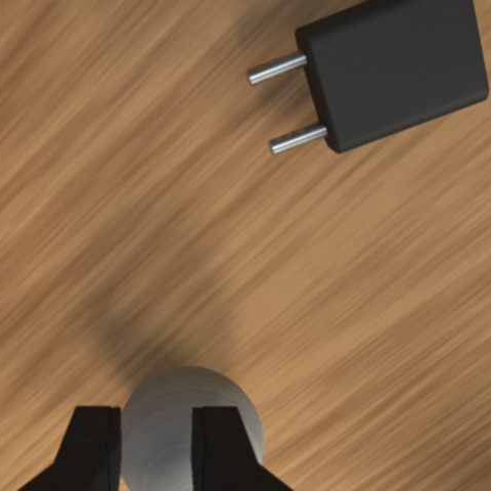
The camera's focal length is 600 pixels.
Prompt: How much further along its pointing direction must the tool tip go to reach the level of the charger at [383, 70]? I need it in centimeters.
Response: 3.6 cm

Prompt: Are the gripper and the charger at [383, 70] aligned to within 5 cm? Yes or no?
Response: No

Prompt: What left/right and up/down correction puts pixel [281, 259] dead ahead of the jaws? I need it in centimeters.
Response: Right: 3.7 cm and up: 2.2 cm

Prompt: In the approach direction, what's the distance between the fingertips and the ball at [169, 426]? I need it in centimeters.
Response: 1.5 cm

